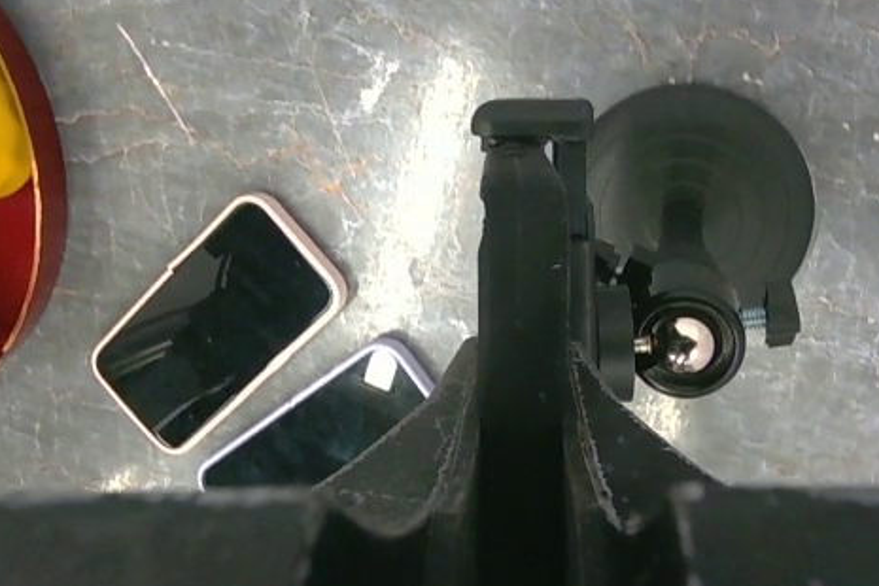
**Question:** If a grasp were aimed at the exact centre of this view, on which side of the gripper would the red plate at pixel (6, 242) be, left or right?
**Answer:** Left.

**Question:** Where should a robot be, right or left of the white-rimmed phone at pixel (250, 290), to pull it away from the side edge of the picture it's nearest?
**Answer:** Right.

**Question:** The red plate at pixel (6, 242) should sit in the middle of the final image. Trimming is not allowed, only adding canvas: which side, right or left?
**Answer:** Left.

